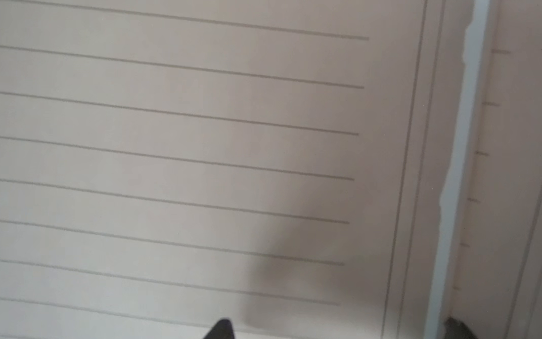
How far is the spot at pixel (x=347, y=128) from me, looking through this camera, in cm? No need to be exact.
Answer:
I'd estimate 9 centimetres.
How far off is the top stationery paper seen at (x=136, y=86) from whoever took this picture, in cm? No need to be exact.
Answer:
It's about 10 centimetres away.
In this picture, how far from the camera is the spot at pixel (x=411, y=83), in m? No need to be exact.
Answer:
0.08 metres from the camera.
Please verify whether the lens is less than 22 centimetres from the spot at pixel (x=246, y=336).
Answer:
yes
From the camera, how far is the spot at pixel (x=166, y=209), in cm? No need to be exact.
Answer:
Close to 11 centimetres.
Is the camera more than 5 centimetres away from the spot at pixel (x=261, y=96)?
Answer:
yes
